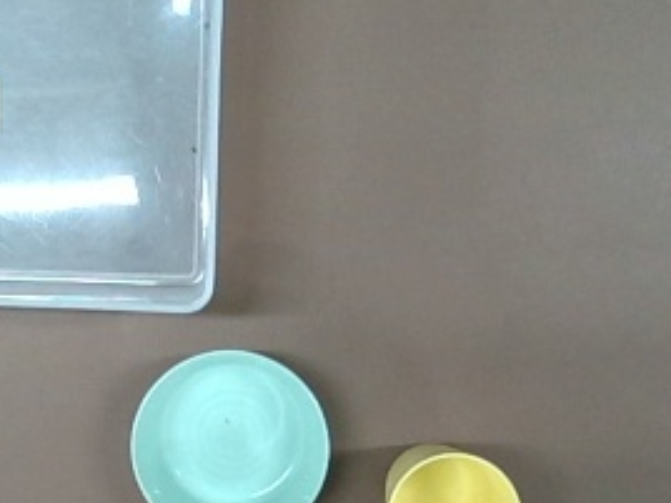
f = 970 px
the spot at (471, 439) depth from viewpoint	62.6 centimeters
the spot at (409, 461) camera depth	58.2 centimeters
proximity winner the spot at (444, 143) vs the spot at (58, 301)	the spot at (58, 301)
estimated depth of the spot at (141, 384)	61.1 centimeters
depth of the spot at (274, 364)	59.0 centimeters
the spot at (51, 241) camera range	60.7 centimeters
